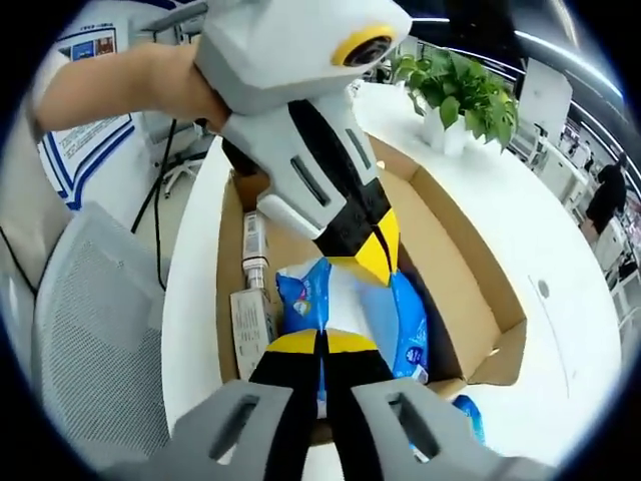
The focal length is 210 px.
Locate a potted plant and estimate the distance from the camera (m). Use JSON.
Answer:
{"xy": [456, 95], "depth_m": 0.329}

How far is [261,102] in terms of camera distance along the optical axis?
0.062 metres

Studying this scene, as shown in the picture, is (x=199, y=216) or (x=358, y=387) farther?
(x=199, y=216)

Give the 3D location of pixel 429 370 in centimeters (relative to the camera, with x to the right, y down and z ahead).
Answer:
(8.7, 10.7, 12.8)

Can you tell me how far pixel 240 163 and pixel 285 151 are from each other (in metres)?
0.027

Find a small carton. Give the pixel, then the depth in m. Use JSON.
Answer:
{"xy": [250, 319], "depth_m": 0.151}

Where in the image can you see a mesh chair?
(85,331)

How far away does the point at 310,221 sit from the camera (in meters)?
0.094

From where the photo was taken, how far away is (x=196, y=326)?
20.2 cm

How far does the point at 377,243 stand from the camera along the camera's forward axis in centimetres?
11.6

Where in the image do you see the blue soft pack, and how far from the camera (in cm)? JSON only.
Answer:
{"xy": [305, 301], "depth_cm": 13.4}

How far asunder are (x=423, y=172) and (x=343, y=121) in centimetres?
27.1

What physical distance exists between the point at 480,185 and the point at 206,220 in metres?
0.587

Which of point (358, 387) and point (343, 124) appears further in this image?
point (343, 124)

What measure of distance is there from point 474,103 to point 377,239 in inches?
19.56

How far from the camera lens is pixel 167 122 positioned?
138.2 cm

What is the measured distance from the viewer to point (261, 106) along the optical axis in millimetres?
66

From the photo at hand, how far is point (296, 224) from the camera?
93mm

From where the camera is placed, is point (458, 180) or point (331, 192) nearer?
point (331, 192)

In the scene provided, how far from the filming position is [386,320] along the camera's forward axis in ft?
0.436

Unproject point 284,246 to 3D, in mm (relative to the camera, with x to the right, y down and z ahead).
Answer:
(-48, 12, 276)
